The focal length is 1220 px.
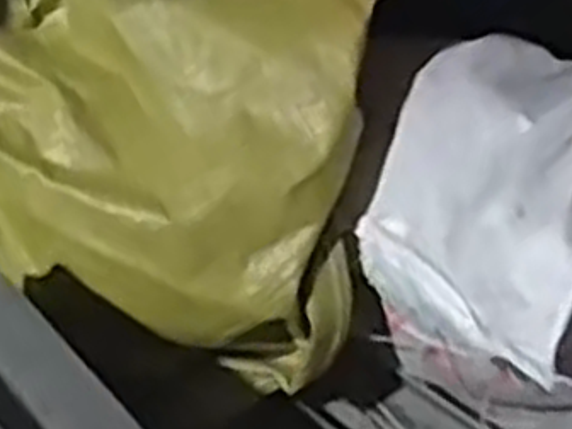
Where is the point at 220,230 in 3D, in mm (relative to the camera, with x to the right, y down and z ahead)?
(-52, 13, 956)

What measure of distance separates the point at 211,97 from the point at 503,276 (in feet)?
0.889

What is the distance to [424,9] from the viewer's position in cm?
109.3

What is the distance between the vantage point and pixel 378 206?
1.028m

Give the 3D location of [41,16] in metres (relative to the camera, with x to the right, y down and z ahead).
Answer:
(-0.214, -0.173, 1.063)

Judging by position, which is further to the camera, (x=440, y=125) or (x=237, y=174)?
(x=440, y=125)

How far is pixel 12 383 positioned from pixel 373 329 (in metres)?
0.393

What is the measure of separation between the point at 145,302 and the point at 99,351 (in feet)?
0.333

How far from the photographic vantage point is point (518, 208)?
98.5cm

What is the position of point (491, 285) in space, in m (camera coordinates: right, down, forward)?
(0.161, 0.056, 0.962)

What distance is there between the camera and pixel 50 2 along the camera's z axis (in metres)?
1.062

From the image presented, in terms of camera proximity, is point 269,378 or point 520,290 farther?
point 269,378

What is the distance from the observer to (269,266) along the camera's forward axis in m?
0.968

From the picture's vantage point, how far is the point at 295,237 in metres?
0.963

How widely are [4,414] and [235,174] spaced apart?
11.23 inches

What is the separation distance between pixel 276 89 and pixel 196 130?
7.2 cm

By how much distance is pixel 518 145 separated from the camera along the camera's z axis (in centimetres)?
101.2

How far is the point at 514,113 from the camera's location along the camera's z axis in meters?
1.020

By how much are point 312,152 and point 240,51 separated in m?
0.102

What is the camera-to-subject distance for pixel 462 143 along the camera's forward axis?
1.032 meters
